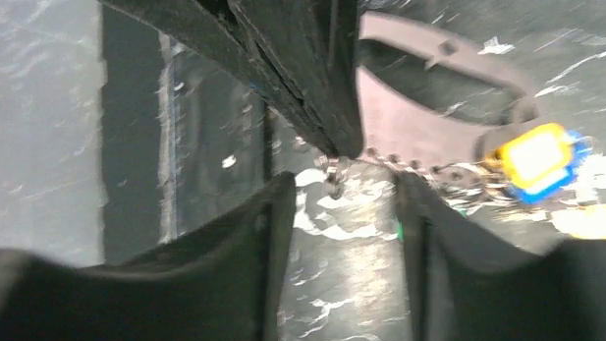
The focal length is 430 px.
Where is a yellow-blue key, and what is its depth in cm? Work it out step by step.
Location: (535, 160)
Opposite edges: (529, 131), (560, 189)
Apparent size = √((560 - 529)² + (189 - 131)²) = 66 px
True size ≈ 3.2 cm
Distance from the camera = focal length · true size / apparent size = 430 · 3.2 / 66 = 20.8 cm
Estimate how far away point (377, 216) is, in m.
0.25
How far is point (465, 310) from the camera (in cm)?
6.7
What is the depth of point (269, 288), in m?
0.12
